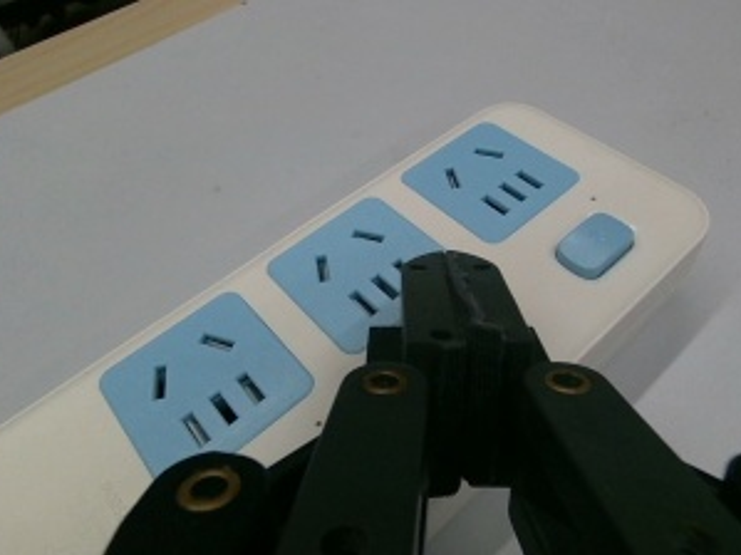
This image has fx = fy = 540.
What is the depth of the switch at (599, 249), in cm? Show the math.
Physical size ≈ 1.2 cm
Edges: (576, 226), (612, 263)
Apparent size = √((612 - 576)² + (263 - 226)²) = 52 px
Distance = focal length · physical size / apparent size = 540 · 1.2 / 52 = 12.5 cm
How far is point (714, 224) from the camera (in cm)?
16.1
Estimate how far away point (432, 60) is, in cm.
22.2
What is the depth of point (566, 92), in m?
0.20
